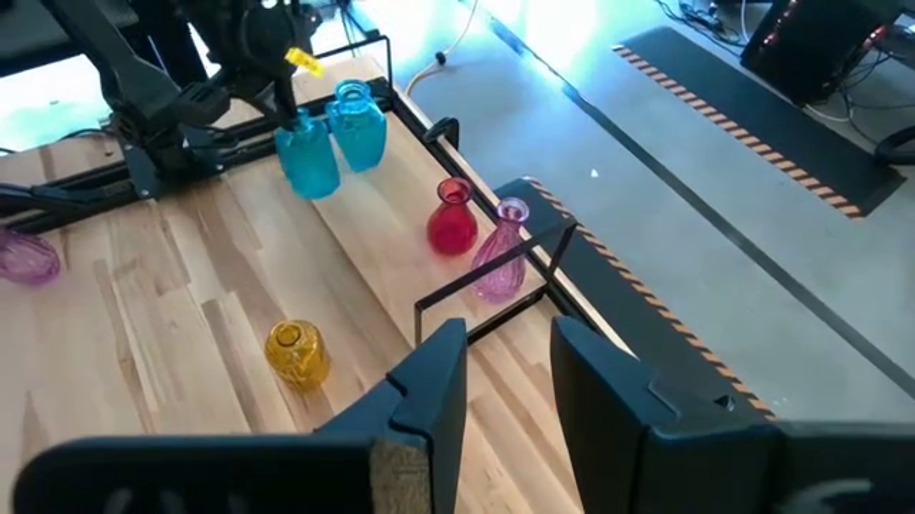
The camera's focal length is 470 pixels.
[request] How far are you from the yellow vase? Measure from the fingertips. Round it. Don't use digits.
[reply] forty-three centimetres
